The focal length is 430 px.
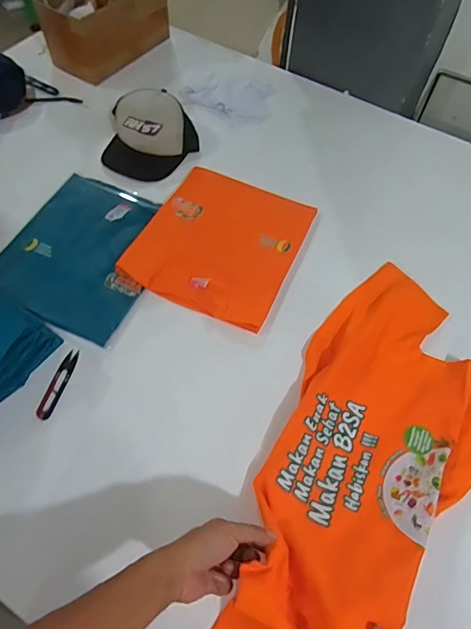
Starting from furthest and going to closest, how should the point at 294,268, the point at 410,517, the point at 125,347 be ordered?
the point at 294,268, the point at 125,347, the point at 410,517

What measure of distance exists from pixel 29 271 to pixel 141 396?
1.048ft

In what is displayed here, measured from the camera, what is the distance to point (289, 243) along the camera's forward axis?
0.831 metres

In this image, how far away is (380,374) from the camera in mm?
716

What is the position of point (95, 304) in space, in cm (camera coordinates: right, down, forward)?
(-24.5, -1.8, 75.6)

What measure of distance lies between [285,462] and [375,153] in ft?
2.526

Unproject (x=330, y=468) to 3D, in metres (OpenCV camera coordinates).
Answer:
(0.139, 0.226, 0.636)

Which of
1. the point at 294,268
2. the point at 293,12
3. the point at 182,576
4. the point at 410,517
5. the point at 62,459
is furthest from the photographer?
the point at 293,12

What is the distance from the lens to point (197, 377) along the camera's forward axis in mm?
718

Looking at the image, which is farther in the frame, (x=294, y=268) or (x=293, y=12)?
(x=293, y=12)

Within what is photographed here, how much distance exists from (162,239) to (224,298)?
6.66 inches

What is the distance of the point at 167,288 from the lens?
2.554ft

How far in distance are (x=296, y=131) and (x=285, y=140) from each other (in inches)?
1.50

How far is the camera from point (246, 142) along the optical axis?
3.290 ft

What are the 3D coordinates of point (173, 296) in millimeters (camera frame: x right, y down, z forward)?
(-111, -32, 774)

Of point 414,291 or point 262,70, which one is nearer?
point 414,291

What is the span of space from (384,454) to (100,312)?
1.694ft

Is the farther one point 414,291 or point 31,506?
point 414,291

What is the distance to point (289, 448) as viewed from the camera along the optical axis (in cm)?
62.6

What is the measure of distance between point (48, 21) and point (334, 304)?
0.934 metres

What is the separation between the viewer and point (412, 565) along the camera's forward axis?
0.530m

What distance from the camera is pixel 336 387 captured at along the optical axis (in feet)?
2.287

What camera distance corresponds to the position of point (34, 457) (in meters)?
0.638
